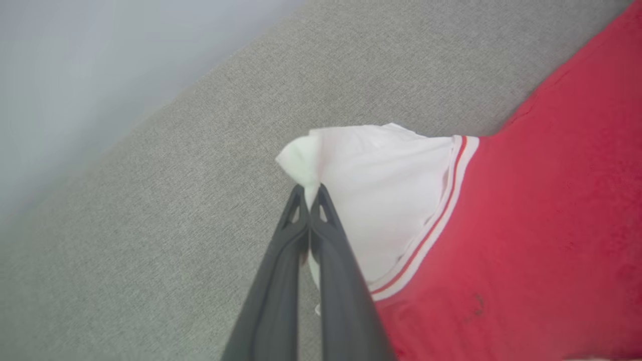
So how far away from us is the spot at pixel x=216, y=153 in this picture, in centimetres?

About 22.0 centimetres

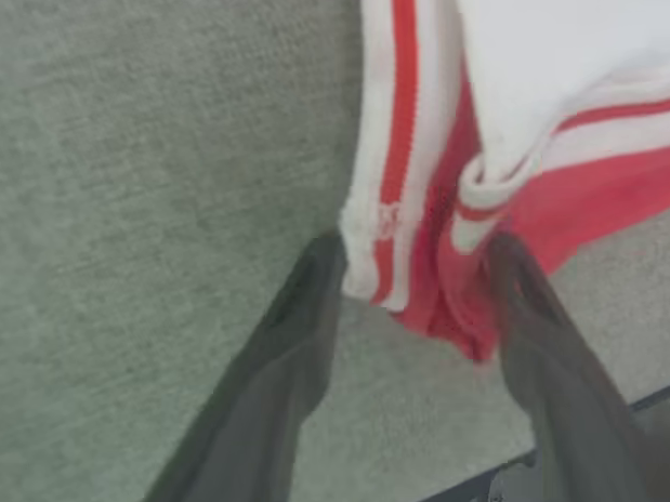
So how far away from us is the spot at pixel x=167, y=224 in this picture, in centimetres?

About 9.8 centimetres

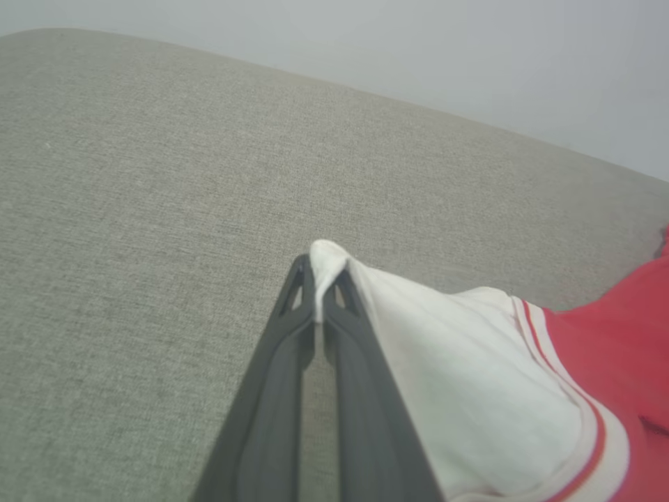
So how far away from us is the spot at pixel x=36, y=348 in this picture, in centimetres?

About 13.6 centimetres

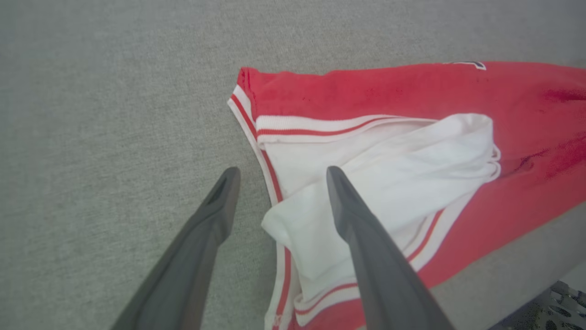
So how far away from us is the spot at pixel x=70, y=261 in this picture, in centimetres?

About 12.1 centimetres

